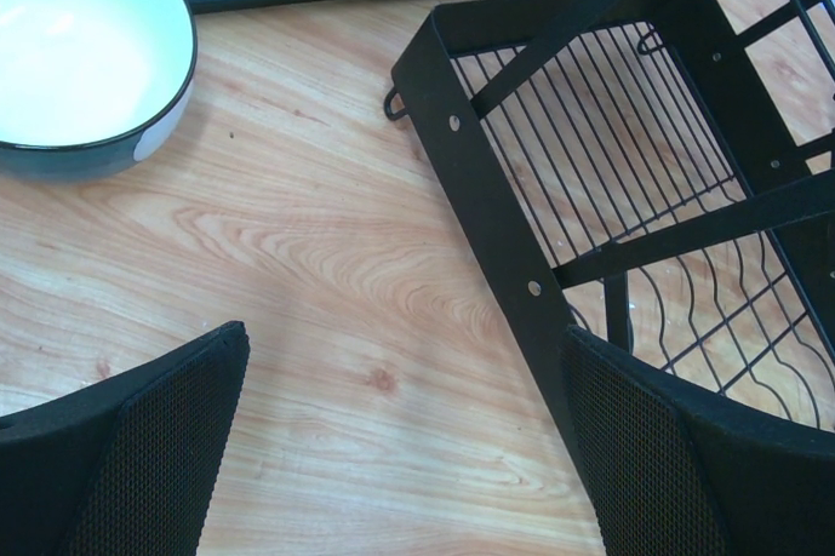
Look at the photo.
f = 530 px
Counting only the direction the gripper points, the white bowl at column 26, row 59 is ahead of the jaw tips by 12.7 cm.
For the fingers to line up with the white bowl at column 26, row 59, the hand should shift 16.4 cm left.
